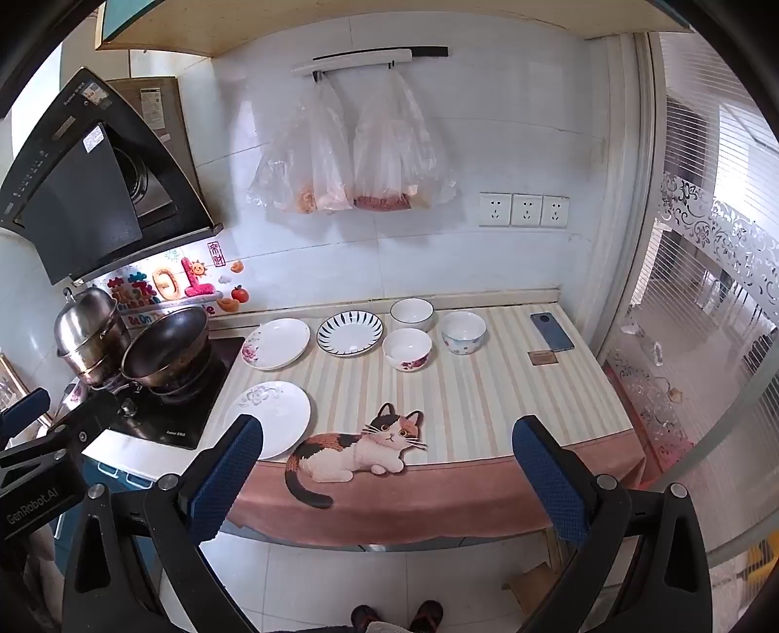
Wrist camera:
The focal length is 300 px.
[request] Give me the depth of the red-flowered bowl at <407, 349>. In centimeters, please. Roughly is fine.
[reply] About 73 cm
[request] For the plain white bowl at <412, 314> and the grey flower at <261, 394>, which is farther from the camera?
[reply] The plain white bowl
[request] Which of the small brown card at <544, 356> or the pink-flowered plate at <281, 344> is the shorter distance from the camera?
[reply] The small brown card
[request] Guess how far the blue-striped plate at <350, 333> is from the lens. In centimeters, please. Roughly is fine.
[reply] About 81 cm
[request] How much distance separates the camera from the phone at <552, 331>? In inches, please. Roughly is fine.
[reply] About 29 in
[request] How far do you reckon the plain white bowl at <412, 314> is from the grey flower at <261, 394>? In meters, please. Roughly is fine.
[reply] About 0.45 m
